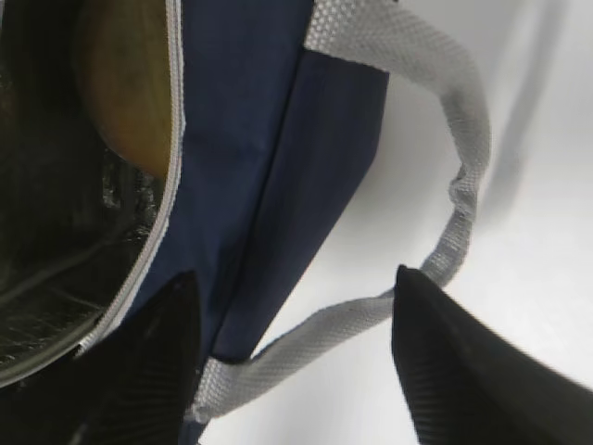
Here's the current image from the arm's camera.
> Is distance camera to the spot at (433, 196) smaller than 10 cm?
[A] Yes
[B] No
[B] No
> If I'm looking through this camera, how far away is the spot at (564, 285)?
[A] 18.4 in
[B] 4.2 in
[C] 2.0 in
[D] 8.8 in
[D] 8.8 in
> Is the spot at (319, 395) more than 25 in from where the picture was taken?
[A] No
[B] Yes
[A] No
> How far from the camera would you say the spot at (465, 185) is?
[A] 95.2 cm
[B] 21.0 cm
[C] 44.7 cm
[B] 21.0 cm
